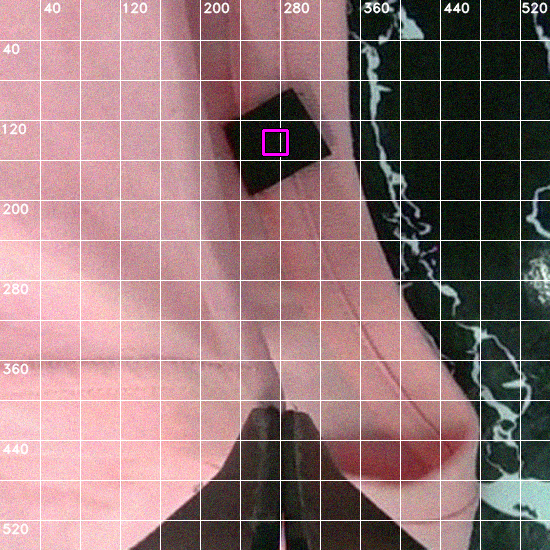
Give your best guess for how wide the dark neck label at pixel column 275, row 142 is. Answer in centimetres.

2cm

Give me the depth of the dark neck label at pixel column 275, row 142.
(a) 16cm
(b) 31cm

(a)

